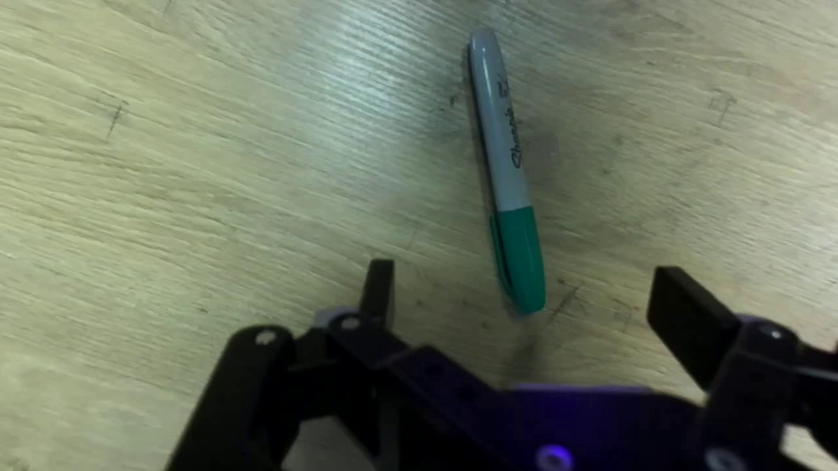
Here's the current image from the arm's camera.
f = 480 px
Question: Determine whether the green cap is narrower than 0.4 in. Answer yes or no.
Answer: no

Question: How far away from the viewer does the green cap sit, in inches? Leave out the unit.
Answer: 9.2

